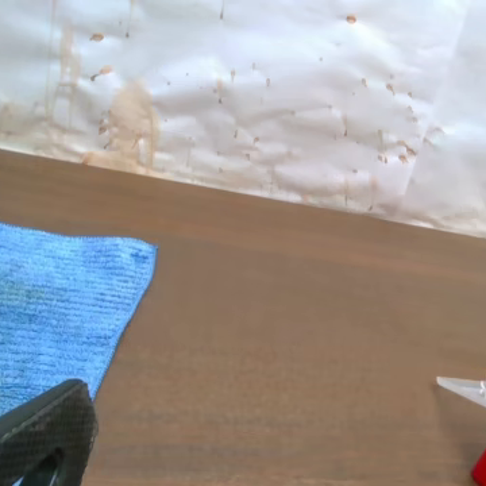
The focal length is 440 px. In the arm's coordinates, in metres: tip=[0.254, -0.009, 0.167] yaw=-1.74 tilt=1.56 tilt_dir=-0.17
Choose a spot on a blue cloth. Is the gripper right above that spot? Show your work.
Blue cloth: pixel (4, 301)
Where the gripper would land: below the picture
Gap right in the picture ≈ -0.195 m
Gap up in the picture ≈ 0.187 m
Picture right, in the arm's axes = (cos(yaw), sin(yaw)) = (cos(-1.74), sin(-1.74)) = (-0.168, -0.986)
Picture up, in the arm's axes = (-sin(yaw), cos(yaw)) = (0.986, -0.168)
Move = gap right · picture right + gap up · picture up = -0.195 · (-0.168, -0.986) + 0.187 · (0.986, -0.168) = (0.217, 0.161) m
New position = tip + move = (0.254, -0.009) + (0.217, 0.161) = (0.471, 0.152) m
Distance to move = √(0.217² + 0.161²) = 0.270 m
Lined up (within 0.02 m)? 0.270 ≥ 0.02, so no
